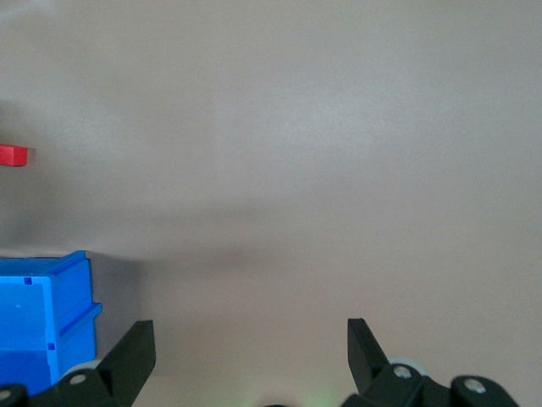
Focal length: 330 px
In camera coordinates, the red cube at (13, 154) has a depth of 62 centimeters.
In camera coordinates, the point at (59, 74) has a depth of 63 centimeters.
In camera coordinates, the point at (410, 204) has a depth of 65 centimeters.
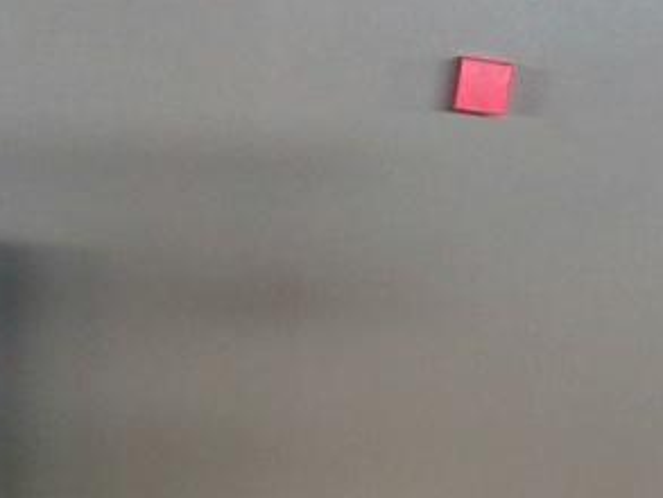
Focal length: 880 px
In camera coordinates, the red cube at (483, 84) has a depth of 58 centimeters.
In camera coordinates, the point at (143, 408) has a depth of 71 centimeters.
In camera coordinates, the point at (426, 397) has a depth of 68 centimeters.
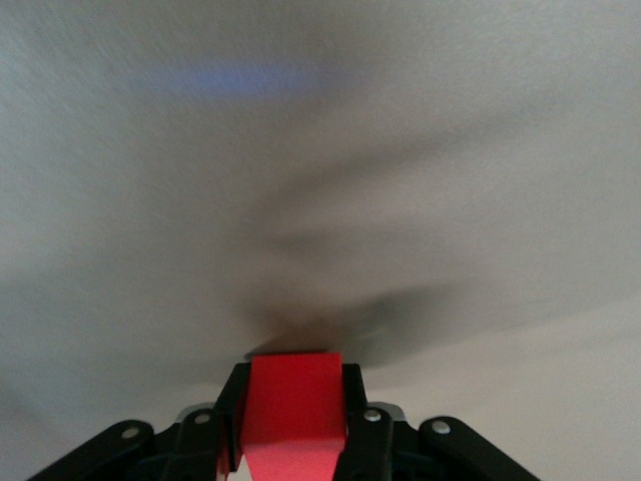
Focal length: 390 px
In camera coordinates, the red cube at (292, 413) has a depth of 14 centimeters.
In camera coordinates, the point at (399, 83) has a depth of 10 centimeters.
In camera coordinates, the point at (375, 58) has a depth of 9 centimeters.
